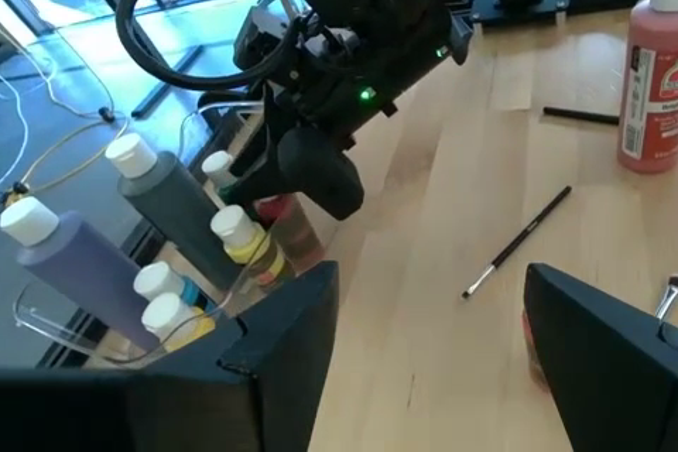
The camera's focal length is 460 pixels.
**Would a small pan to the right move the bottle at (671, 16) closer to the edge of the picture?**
no

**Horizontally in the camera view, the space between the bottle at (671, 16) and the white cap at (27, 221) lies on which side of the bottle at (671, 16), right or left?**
left

